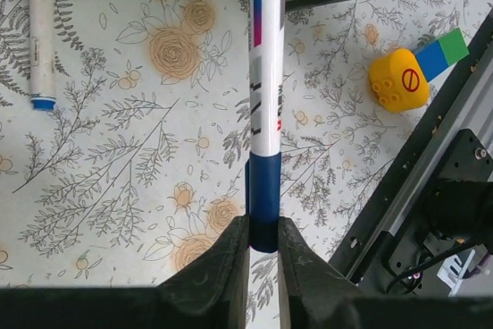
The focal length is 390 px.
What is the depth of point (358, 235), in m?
0.40
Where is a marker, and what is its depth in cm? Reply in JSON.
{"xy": [262, 12], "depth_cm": 11.1}
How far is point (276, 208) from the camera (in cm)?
14.0
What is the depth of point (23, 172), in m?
0.27
